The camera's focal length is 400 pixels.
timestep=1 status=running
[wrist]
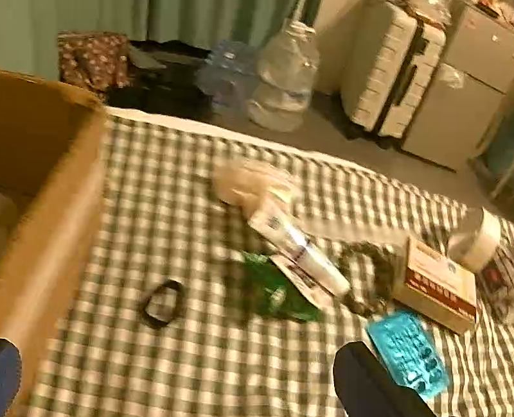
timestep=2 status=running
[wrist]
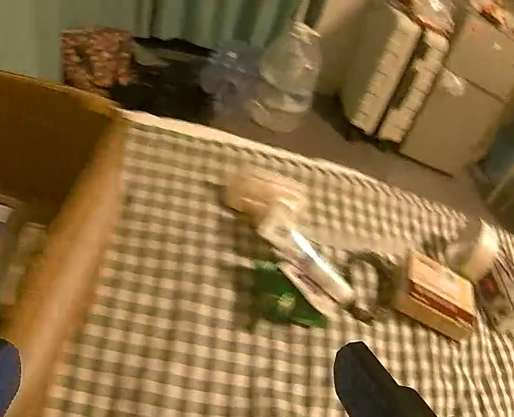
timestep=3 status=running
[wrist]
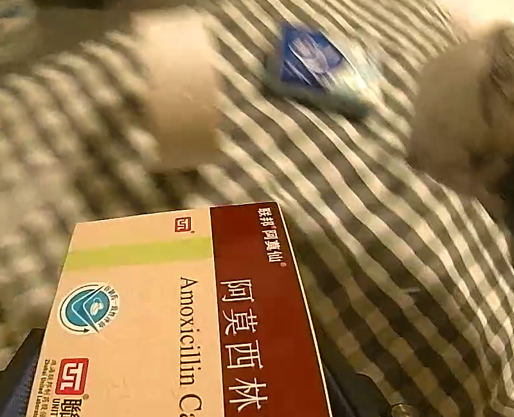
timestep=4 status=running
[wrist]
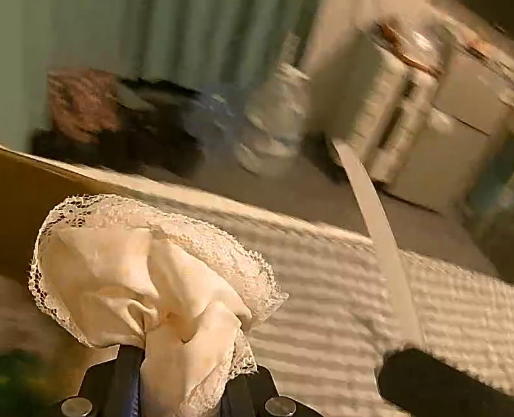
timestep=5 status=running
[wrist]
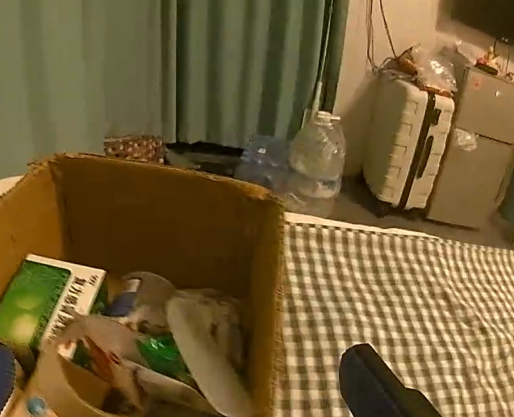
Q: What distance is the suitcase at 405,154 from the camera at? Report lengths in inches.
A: 65.7
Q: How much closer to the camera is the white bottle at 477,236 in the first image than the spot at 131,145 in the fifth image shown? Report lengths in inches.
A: 45.2
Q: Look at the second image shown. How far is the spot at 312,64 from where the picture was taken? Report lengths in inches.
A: 56.5
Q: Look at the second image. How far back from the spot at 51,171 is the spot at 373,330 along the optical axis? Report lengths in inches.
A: 2.7
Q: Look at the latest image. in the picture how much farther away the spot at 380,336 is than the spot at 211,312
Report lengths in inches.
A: 3.8
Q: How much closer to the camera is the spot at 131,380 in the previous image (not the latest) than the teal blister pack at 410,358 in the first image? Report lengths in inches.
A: 10.0
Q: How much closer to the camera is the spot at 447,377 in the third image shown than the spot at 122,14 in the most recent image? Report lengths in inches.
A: 44.2
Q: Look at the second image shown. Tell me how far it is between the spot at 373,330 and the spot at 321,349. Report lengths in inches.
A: 2.6
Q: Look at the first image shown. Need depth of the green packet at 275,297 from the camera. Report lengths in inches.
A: 12.7
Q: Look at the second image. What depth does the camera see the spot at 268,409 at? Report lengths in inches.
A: 11.4
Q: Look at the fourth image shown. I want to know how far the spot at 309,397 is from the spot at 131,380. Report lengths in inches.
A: 11.9
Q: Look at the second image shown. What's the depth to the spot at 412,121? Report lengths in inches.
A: 65.3
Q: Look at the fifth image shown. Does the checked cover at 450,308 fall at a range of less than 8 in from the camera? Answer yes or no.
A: no
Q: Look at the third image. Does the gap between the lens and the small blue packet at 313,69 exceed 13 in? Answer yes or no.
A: no
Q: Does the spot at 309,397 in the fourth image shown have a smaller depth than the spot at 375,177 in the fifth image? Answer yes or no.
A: yes
